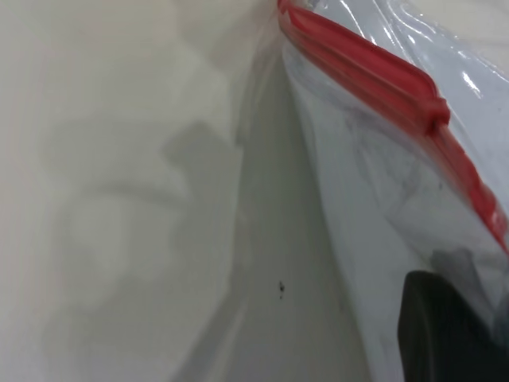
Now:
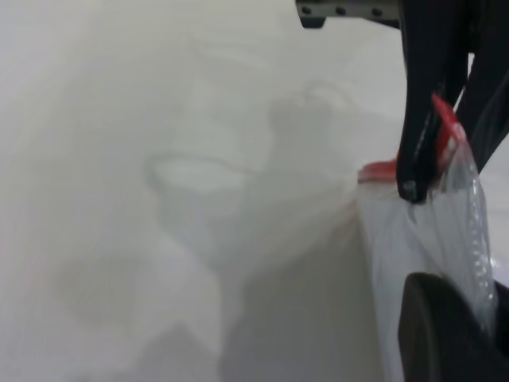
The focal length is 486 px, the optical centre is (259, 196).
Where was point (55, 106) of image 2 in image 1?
out of view
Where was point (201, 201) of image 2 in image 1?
out of view
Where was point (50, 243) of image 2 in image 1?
[28, 16]
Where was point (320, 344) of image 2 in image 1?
[319, 143]
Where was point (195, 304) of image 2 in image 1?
[190, 94]
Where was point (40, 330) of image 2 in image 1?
[24, 101]
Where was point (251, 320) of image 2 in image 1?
[249, 115]
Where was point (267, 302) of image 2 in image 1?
[266, 100]
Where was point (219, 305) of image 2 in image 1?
[216, 98]
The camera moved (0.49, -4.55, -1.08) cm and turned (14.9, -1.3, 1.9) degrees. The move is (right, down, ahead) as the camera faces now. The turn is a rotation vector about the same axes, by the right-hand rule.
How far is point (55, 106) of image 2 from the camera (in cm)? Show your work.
In image 1: out of view, so can't triangulate
Depth by eye: about 34.5 cm
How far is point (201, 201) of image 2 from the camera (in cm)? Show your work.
In image 1: out of view, so can't triangulate
Depth by eye: about 32.9 cm
